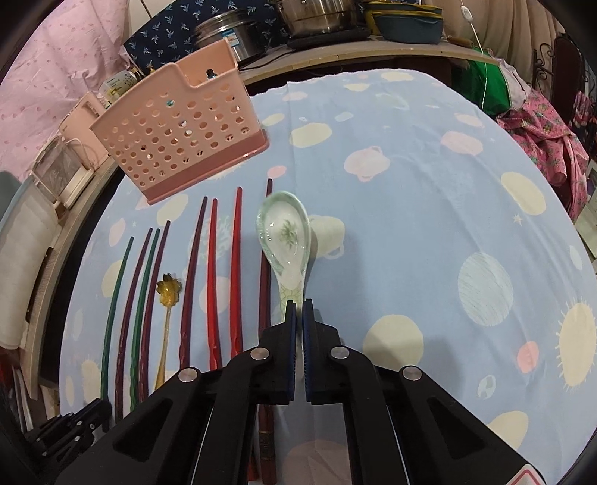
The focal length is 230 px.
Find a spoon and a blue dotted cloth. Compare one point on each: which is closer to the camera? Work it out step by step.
Spoon: pixel (283, 219), depth ~ 15.0 cm
Blue dotted cloth: pixel (452, 265), depth ~ 12.1 cm
Depths: 12.1 < 15.0
Closer: blue dotted cloth
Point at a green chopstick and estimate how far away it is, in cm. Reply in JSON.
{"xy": [123, 265], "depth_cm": 21.8}
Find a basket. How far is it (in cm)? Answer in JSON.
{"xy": [181, 127], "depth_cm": 19.7}
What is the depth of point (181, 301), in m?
0.167
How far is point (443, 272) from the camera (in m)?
0.122
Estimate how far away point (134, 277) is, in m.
0.196
